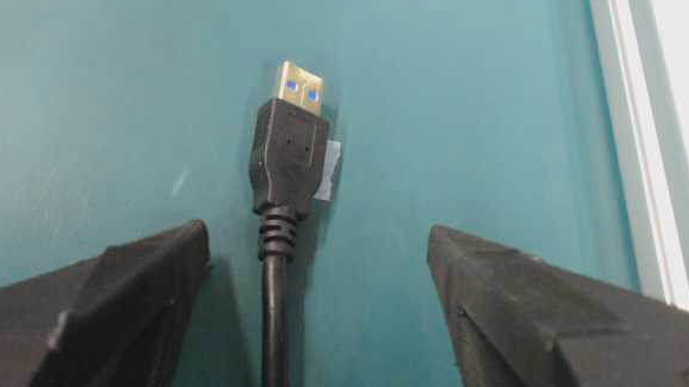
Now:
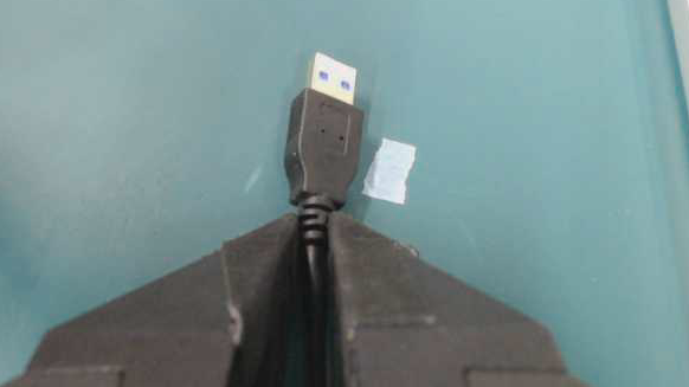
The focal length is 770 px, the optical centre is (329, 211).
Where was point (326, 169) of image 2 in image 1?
moved
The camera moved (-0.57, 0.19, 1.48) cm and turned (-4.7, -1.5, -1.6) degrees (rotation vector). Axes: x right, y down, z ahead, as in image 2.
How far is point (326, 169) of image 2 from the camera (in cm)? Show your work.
Match in image 1: it moved, so can't triangulate
Depth by eye ≈ 16.0 cm
